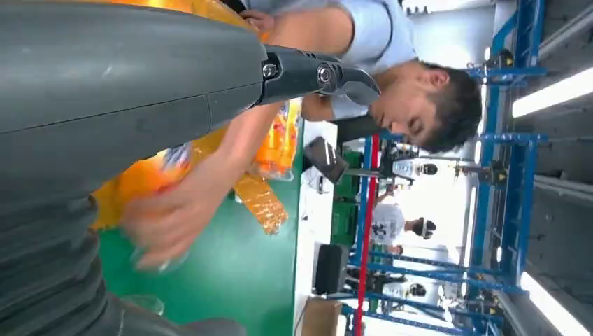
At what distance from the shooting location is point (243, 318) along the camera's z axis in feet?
2.10
